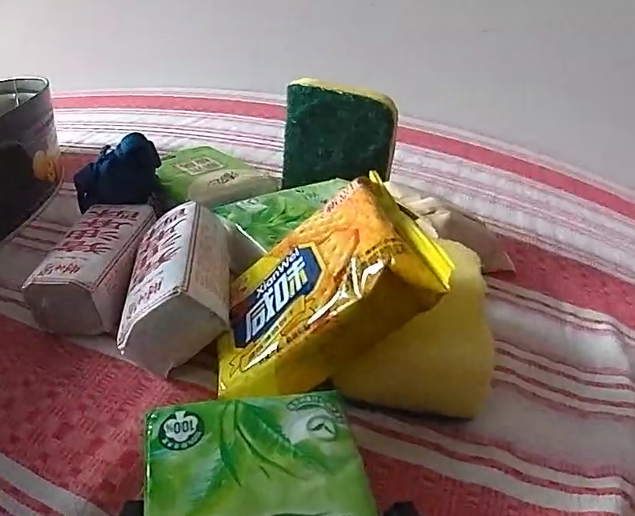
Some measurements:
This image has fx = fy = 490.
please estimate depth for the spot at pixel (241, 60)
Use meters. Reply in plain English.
The spot at pixel (241, 60) has a depth from the camera of 0.486 m.
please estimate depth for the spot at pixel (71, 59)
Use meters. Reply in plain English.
The spot at pixel (71, 59) has a depth from the camera of 0.529 m.
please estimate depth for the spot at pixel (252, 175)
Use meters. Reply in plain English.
The spot at pixel (252, 175) has a depth from the camera of 0.232 m.
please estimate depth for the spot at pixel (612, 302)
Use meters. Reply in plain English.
The spot at pixel (612, 302) has a depth from the camera of 0.224 m.
